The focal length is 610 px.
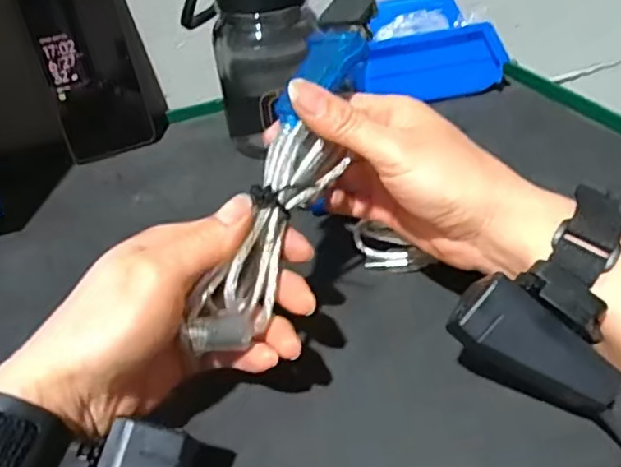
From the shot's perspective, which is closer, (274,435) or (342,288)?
(274,435)

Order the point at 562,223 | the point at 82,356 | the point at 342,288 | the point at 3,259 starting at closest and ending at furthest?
the point at 82,356, the point at 562,223, the point at 342,288, the point at 3,259

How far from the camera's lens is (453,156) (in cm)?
29.2

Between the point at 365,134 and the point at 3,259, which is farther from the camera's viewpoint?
the point at 3,259

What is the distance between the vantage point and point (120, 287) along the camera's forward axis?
0.246m

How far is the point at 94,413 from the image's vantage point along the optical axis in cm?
24.7

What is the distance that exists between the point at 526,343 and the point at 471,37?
37.1 centimetres

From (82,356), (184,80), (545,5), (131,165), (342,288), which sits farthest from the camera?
(545,5)

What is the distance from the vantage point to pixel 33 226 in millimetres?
468

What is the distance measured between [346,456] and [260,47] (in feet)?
1.066

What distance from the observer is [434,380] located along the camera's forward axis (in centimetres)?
31.6

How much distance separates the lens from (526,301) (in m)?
0.259

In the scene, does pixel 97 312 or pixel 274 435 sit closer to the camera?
pixel 97 312

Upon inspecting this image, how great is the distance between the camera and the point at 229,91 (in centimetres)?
50.4

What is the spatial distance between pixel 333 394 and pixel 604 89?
92.9 centimetres

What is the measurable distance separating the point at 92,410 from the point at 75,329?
0.118 ft

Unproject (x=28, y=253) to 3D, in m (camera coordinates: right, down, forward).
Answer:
(-0.204, 0.015, 0.442)

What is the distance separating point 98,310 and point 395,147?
154 millimetres

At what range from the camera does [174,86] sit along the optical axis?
0.582 meters

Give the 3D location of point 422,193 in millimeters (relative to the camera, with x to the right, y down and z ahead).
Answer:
(54, -19, 293)

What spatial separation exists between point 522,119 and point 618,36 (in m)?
0.782

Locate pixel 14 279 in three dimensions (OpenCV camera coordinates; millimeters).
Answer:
(-206, 32, 426)

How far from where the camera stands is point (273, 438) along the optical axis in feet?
0.970
